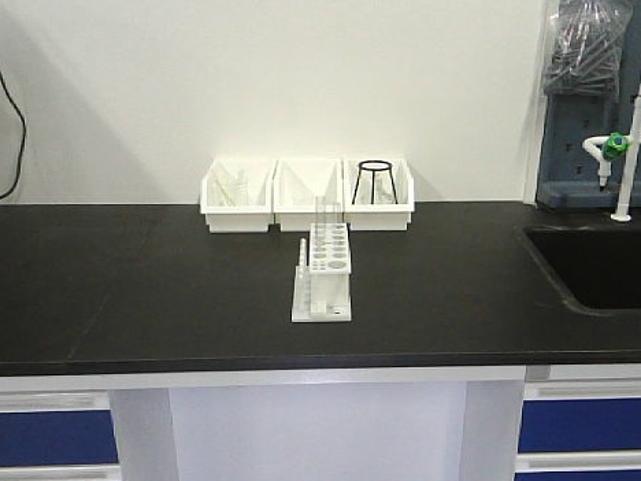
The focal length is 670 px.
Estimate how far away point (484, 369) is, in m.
1.07
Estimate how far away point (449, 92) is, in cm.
159.9
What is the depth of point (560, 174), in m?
1.66
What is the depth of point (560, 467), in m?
1.18
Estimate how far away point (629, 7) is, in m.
1.50
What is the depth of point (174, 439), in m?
1.52
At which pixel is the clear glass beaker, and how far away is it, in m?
(237, 178), 1.632 m
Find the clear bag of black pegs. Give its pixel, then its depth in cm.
(588, 23), 151.0 cm
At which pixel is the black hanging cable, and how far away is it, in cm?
(11, 82), 156.1 cm
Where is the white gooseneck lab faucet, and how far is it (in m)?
(623, 147), 1.503 m
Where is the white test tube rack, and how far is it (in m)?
(321, 289), 1.149 m
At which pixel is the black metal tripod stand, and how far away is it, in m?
(388, 167), 1.641 m
